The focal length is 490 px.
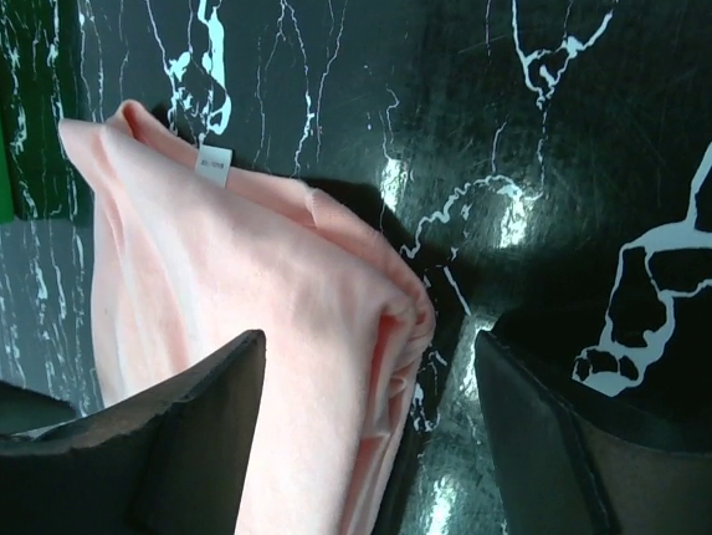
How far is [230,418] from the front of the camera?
113 mm

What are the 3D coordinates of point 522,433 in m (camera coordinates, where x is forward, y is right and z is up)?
(0.101, 0.035, -0.035)

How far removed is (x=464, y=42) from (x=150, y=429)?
12.4cm

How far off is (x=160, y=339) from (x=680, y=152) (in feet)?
0.751

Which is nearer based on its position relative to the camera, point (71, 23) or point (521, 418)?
point (521, 418)

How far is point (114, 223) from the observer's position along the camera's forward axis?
0.260 meters

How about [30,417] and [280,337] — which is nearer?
[280,337]

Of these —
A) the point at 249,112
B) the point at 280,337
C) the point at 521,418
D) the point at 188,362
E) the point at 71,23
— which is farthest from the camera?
the point at 71,23

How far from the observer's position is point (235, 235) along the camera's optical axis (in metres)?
0.176

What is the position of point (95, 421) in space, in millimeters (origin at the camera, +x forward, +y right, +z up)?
(82, -44, -26)

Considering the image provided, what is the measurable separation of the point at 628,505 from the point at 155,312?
0.757ft

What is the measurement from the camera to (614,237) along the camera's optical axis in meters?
0.119

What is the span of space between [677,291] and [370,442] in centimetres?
10.5

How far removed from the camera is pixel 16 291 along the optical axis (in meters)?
0.541

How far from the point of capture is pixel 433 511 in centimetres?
18.2

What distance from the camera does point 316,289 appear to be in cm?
15.2

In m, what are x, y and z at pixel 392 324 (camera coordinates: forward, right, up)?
(0.144, 0.011, -0.017)

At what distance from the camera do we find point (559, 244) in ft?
0.424

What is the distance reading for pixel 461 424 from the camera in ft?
0.539

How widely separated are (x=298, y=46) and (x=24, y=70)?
31.3cm

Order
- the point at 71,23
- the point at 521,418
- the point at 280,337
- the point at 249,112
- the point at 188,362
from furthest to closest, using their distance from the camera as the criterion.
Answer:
the point at 71,23
the point at 188,362
the point at 249,112
the point at 280,337
the point at 521,418

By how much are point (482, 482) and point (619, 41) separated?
137 millimetres
